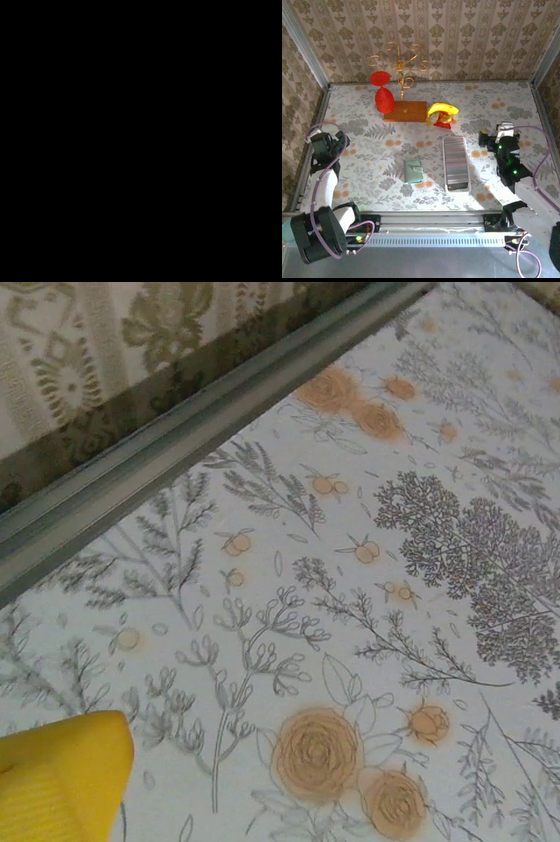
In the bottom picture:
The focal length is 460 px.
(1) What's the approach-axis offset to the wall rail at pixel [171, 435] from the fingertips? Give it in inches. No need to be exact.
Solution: roughly 7 inches
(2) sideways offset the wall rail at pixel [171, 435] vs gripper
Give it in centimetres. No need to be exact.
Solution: left: 10 centimetres
